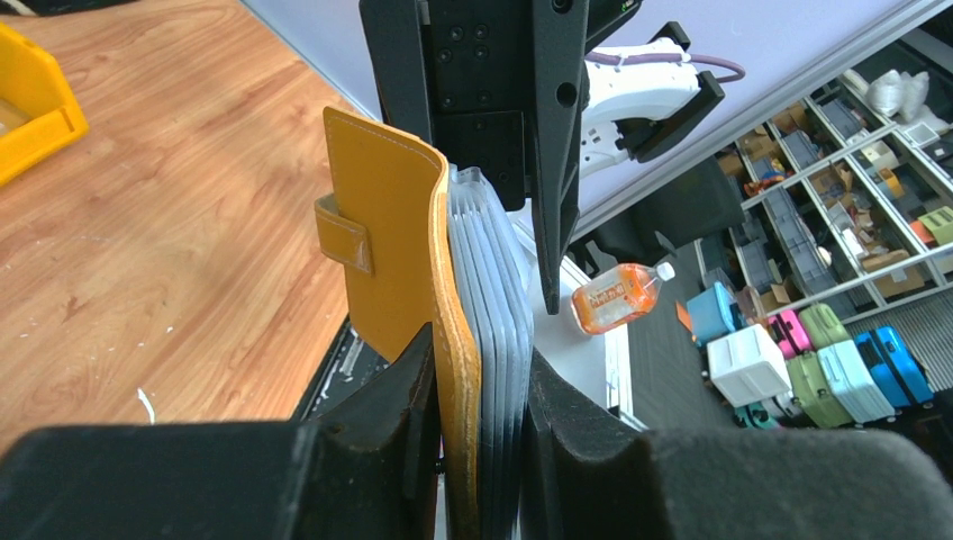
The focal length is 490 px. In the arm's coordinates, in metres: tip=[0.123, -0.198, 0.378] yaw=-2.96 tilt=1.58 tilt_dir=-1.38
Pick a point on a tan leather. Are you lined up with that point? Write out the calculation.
Tan leather: at (382, 216)
Where the gripper would land, going straight down: (160, 533)
Error right in the picture ≈ -0.035 m (measured in the arm's xy plane; from this camera angle, the point appears right of the landing spot)
Error up in the picture ≈ 0.037 m
Picture right, in the arm's axes = (cos(yaw), sin(yaw)) = (cos(-2.96), sin(-2.96)) = (-0.984, -0.181)
Picture up, in the arm's axes = (-sin(yaw), cos(yaw)) = (0.181, -0.984)
Move = error right × picture right + error up × picture up = -0.035 × (-0.984, -0.181) + 0.037 × (0.181, -0.984) = (0.041, -0.030) m
New position = tip + move = (0.123, -0.198) + (0.041, -0.030) = (0.164, -0.228) m
Distance to move = √(0.041² + (-0.030)²) = 0.051 m
Lined up (within 0.02 m)? 0.051 ≥ 0.02, so no
